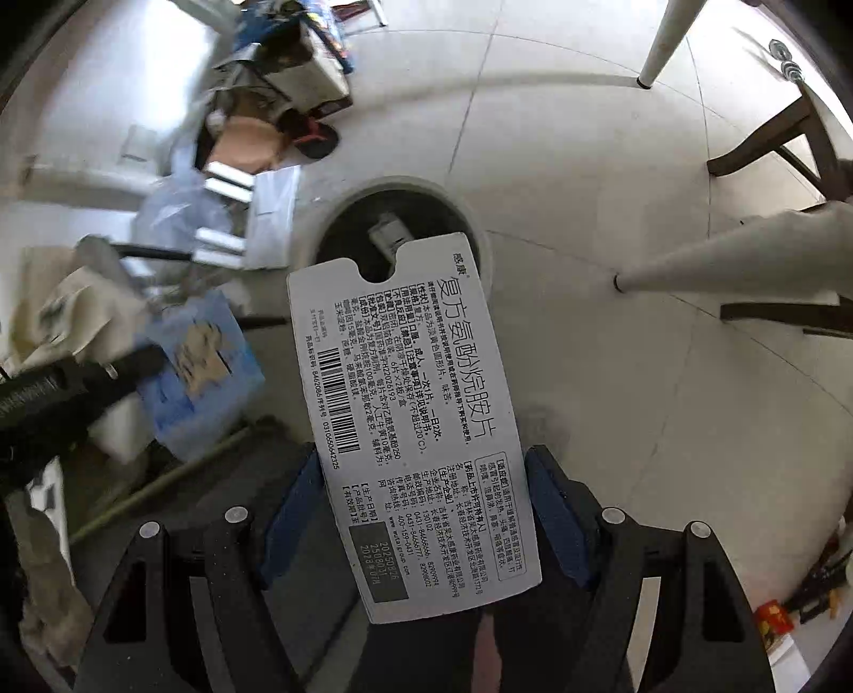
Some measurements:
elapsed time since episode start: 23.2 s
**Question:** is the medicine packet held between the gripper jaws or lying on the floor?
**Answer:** It's held between the gripper jaws.

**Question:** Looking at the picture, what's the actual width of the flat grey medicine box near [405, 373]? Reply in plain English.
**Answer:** The flat grey medicine box near [405, 373] is approximately 71 millimetres in width.

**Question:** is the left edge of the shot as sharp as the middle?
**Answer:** No, the left side looks blurrier than the middle.

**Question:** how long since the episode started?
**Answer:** 23.2 s

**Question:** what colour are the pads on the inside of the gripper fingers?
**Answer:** The pads are dark blue.

